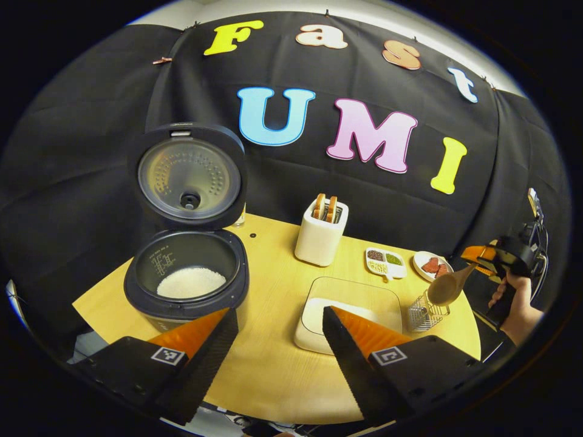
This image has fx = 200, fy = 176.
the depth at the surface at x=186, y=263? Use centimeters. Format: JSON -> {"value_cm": 39.4}
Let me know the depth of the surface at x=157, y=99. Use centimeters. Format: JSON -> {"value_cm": 63.5}
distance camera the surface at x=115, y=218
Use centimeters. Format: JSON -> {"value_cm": 64.9}
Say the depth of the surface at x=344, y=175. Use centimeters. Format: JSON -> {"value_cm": 75.7}
